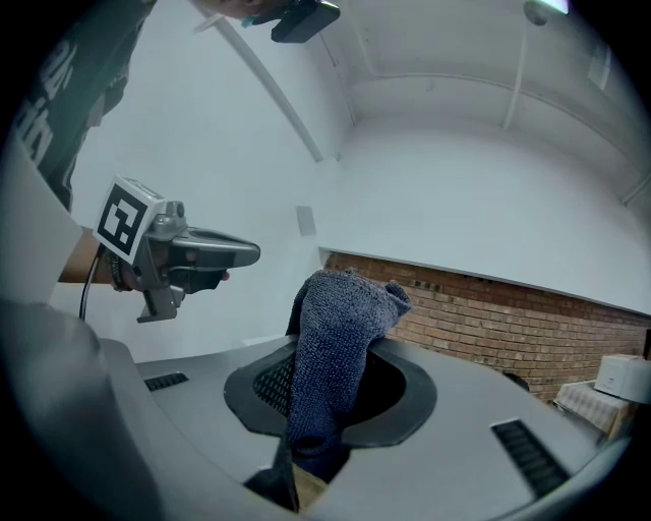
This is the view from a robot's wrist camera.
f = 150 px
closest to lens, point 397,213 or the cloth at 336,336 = cloth at 336,336
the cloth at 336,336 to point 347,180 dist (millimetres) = 1294
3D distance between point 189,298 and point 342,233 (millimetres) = 937
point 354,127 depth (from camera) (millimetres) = 1339
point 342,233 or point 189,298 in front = point 189,298
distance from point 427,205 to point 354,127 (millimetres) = 1211
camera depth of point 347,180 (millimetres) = 1164
